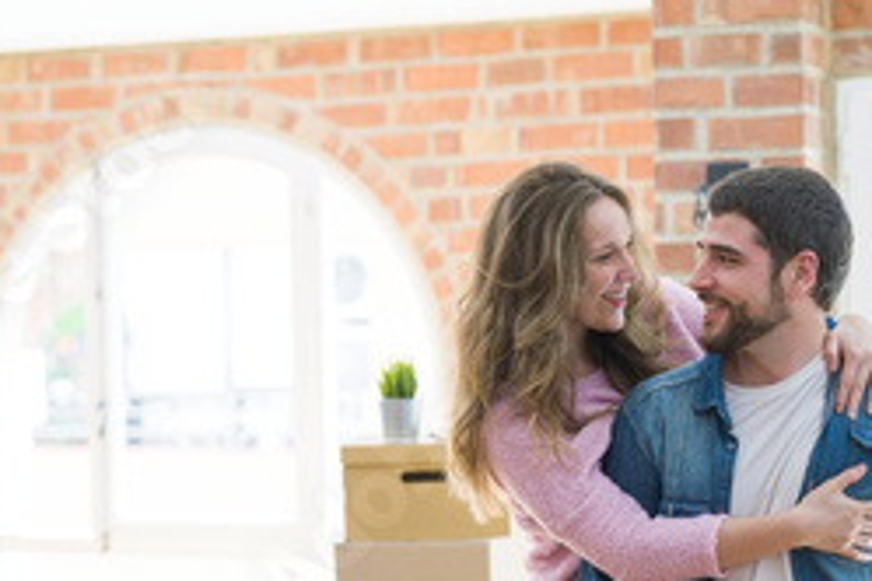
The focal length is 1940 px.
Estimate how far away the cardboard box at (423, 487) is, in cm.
377.7
